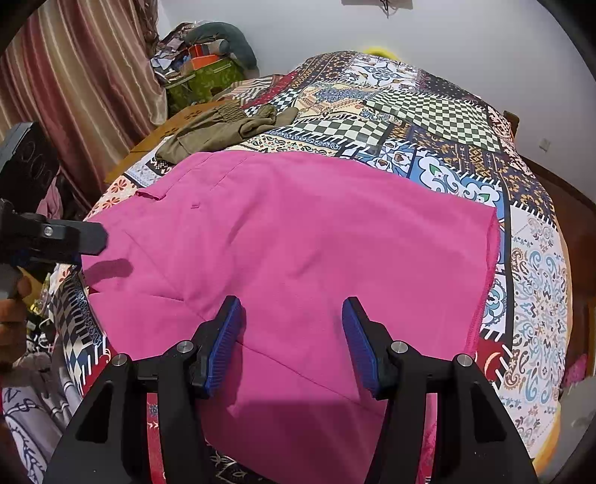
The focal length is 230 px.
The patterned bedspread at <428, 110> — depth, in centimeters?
about 36.8 cm
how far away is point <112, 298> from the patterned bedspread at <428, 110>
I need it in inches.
about 22.0 in
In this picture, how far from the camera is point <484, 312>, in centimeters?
about 13.6 cm
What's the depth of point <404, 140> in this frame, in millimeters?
about 262 mm
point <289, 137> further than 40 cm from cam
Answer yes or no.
no
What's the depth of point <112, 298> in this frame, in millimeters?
about 107 mm
